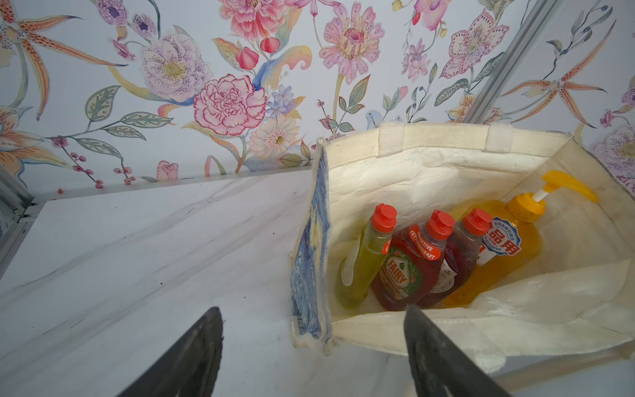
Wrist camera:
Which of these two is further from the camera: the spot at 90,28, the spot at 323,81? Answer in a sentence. Depth comparison of the spot at 90,28 and the spot at 323,81: the farther is the spot at 323,81.
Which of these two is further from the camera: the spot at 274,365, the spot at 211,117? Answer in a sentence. Depth comparison of the spot at 274,365 and the spot at 211,117: the farther is the spot at 211,117.
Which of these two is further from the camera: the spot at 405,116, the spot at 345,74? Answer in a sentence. Depth comparison of the spot at 405,116 and the spot at 345,74: the farther is the spot at 405,116.
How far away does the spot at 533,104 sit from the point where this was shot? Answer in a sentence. Relative to the camera, the spot at 533,104 sits at a depth of 23.8 inches.
